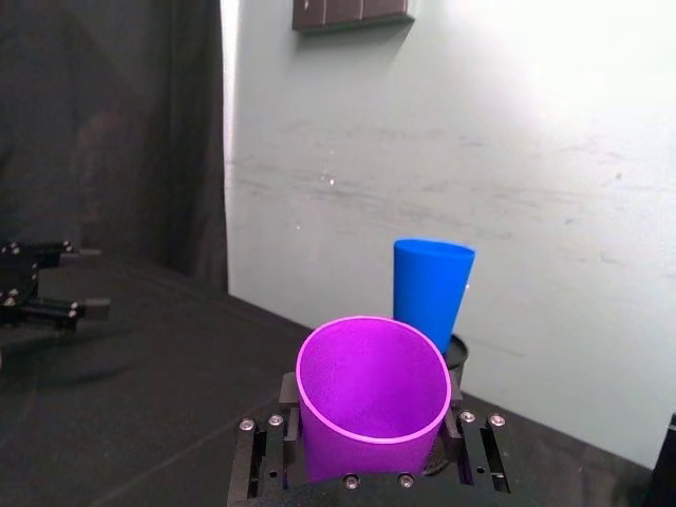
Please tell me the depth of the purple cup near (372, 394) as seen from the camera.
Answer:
about 170 mm
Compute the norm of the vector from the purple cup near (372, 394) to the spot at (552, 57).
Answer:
about 617 mm
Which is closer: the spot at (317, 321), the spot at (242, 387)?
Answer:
the spot at (242, 387)
